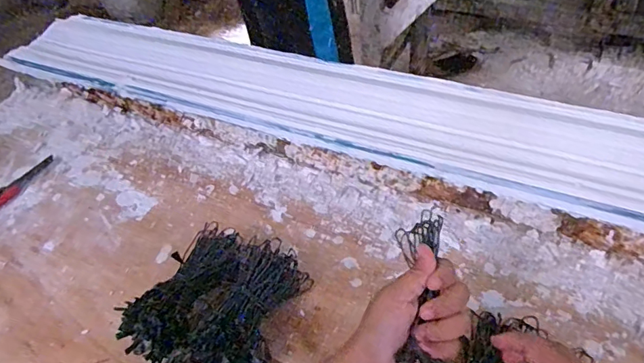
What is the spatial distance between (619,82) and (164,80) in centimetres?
214.0

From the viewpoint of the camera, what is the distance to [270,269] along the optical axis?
0.483 m

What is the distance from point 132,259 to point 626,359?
1.739 ft

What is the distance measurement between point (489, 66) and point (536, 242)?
2036 millimetres

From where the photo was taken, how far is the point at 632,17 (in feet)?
6.886

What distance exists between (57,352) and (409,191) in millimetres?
440

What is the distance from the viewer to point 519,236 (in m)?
0.539

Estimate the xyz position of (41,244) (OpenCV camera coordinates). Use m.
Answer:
(-0.353, 0.079, 0.575)

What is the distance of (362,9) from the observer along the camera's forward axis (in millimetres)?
1537

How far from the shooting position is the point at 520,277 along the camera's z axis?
503 millimetres

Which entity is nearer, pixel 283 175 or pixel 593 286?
pixel 593 286

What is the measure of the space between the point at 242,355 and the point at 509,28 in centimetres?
232.4

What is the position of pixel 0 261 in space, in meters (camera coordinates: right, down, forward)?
(-0.391, 0.097, 0.553)

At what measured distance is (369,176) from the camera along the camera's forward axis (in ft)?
1.999

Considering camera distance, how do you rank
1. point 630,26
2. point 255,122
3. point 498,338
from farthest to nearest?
point 630,26
point 255,122
point 498,338

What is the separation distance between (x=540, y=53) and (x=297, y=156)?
2.029 meters

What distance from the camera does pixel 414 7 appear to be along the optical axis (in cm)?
146.5

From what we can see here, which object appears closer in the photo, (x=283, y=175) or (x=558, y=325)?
(x=558, y=325)

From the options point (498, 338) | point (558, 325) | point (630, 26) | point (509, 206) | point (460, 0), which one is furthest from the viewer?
point (460, 0)

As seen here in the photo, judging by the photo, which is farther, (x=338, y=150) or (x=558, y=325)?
(x=338, y=150)

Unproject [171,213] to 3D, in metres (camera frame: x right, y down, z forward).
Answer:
(-0.197, 0.043, 0.605)

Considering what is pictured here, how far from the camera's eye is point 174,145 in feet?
2.339

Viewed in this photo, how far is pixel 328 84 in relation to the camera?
721 millimetres
